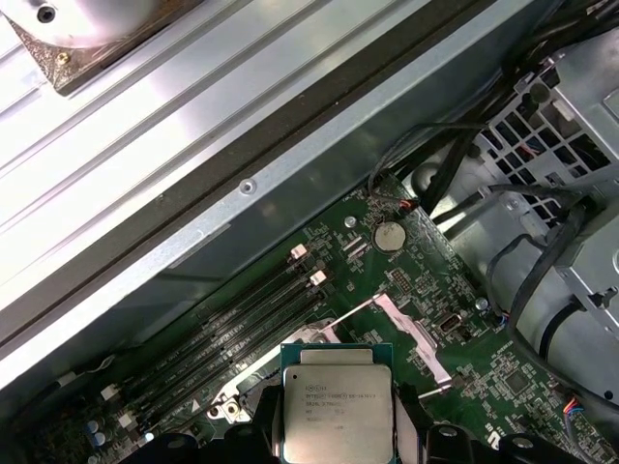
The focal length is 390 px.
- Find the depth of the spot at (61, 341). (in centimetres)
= 11.2
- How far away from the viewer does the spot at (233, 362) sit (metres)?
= 0.250
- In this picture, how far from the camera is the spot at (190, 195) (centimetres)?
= 11.2
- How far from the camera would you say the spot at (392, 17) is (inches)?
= 11.1
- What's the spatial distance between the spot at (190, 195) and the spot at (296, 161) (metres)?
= 0.033
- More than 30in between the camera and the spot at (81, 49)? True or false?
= false
